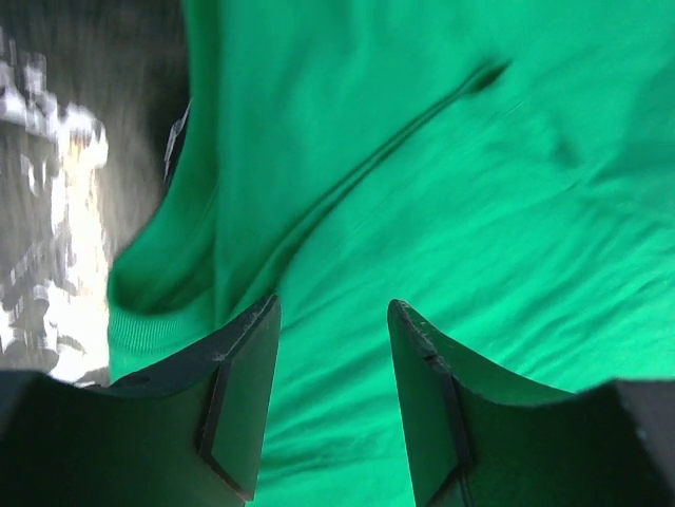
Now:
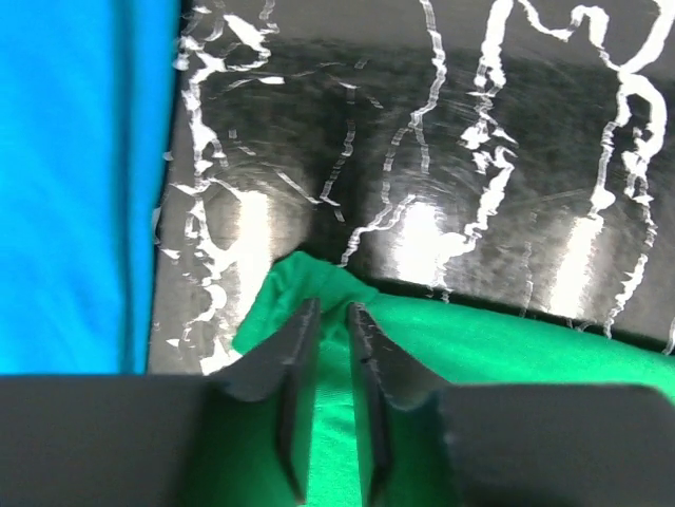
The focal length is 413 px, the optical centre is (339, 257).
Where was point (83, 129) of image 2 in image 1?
out of view
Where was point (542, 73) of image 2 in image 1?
out of view
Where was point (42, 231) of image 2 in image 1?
out of view
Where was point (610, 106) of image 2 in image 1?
out of view
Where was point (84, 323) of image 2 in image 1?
out of view
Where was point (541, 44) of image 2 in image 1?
out of view
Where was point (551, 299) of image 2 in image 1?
out of view
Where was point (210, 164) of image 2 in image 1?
out of view
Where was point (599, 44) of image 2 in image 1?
out of view
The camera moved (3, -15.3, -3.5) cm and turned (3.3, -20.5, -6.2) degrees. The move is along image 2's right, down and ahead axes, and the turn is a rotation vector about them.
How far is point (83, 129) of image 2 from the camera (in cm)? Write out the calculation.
In image 1: out of view, so can't triangulate
Depth ≈ 12.8 cm
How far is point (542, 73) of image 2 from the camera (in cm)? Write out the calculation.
In image 1: out of view, so can't triangulate
Depth ≈ 13.5 cm
